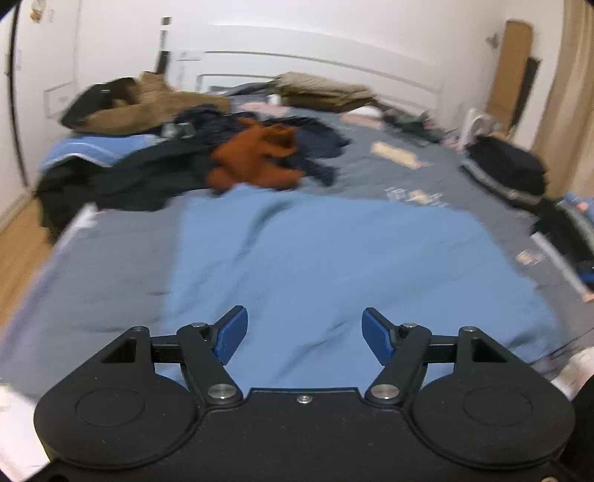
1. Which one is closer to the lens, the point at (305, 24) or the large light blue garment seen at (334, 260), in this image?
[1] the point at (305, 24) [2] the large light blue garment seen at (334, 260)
[2] the large light blue garment seen at (334, 260)
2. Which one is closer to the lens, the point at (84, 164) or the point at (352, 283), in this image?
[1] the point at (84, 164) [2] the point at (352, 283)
[2] the point at (352, 283)
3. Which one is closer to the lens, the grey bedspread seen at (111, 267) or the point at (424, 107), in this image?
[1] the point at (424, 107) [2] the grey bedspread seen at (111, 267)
[2] the grey bedspread seen at (111, 267)
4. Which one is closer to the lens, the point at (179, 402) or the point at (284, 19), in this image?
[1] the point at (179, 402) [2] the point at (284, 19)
[1] the point at (179, 402)
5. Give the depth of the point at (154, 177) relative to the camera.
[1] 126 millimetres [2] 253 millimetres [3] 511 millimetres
[3] 511 millimetres
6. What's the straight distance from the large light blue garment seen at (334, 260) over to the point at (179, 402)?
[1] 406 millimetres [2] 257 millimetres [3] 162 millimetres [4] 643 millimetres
[1] 406 millimetres
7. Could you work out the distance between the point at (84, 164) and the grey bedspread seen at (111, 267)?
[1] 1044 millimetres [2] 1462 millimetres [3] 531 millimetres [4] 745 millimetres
[3] 531 millimetres
